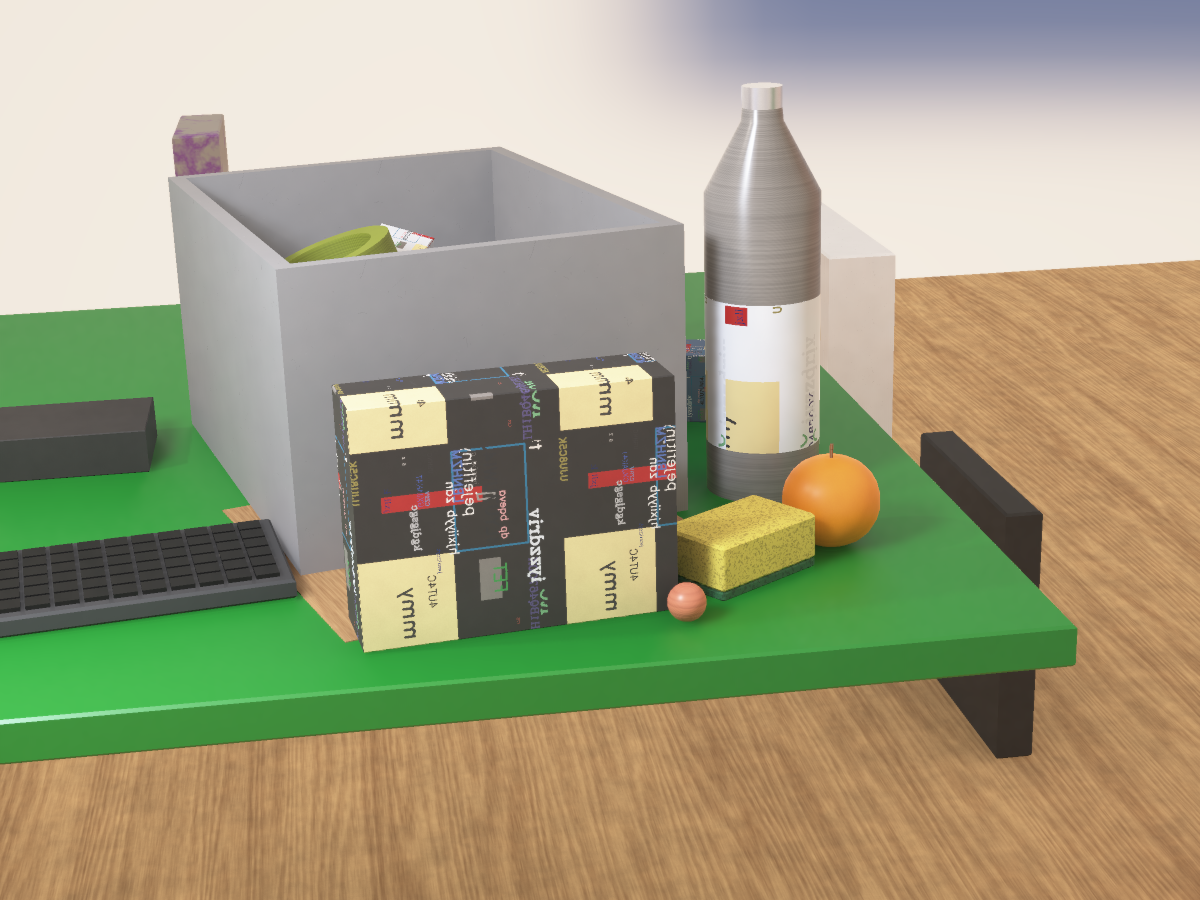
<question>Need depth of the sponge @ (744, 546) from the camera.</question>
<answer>4 ft</answer>
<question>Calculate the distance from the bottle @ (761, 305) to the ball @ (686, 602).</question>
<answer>1 ft</answer>
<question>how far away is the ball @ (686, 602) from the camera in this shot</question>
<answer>4 ft</answer>
